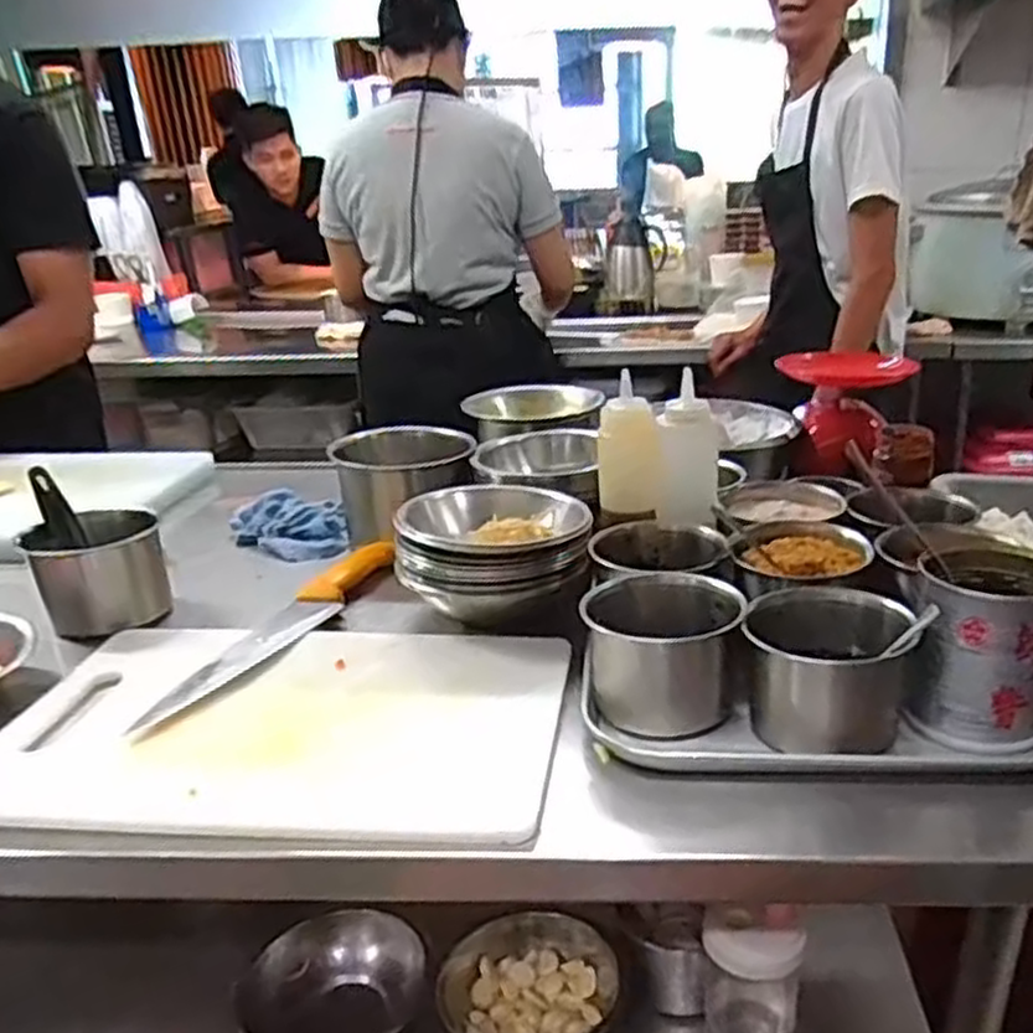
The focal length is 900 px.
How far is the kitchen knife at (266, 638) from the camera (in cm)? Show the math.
Opposite edges: (130, 740), (393, 546)
Actual size across the line of sight ≈ 28.4 cm
Size in the image = √((393 - 130)² + (740 - 546)²) = 327 px
Distance = focal length × actual size / size in the image = 900 × 28.4 / 327 = 78.2 cm
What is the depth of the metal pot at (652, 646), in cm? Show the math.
Opposite edges: (662, 572), (662, 740)
Actual size across the line of sight ≈ 12.4 cm
Size in the image = 740 - 572 = 168 px
Distance = focal length × actual size / size in the image = 900 × 12.4 / 168 = 66.4 cm
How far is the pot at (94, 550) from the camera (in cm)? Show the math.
Opposite edges: (57, 485), (58, 636)
Actual size across the line of sight ≈ 14.1 cm
Size in the image = √((58 - 57)² + (636 - 485)²) = 151 px
Distance = focal length × actual size / size in the image = 900 × 14.1 / 151 = 84.0 cm
